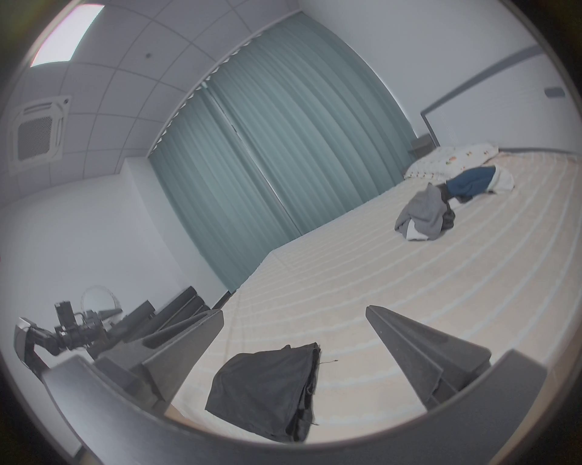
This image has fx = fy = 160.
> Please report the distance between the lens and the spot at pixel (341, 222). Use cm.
Somewhere near 118.5 cm.
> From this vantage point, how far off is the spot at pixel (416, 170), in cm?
About 97.4 cm from the camera.
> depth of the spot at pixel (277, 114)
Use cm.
Roughly 144.4 cm from the viewpoint.
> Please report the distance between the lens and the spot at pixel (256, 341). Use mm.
About 471 mm.
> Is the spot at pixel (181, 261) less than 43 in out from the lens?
No
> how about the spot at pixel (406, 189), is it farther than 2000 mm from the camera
No
